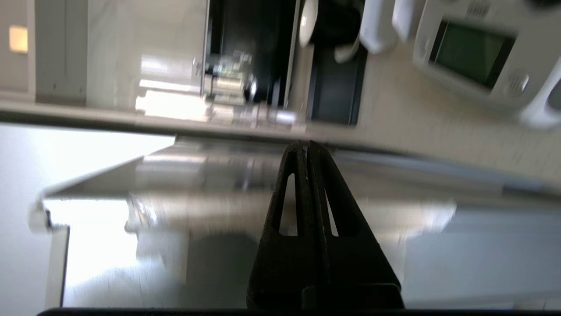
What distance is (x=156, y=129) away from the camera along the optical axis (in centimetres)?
72.6

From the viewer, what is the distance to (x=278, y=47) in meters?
0.886

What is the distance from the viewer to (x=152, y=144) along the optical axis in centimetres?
64.7

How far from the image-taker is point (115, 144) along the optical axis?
2.054ft
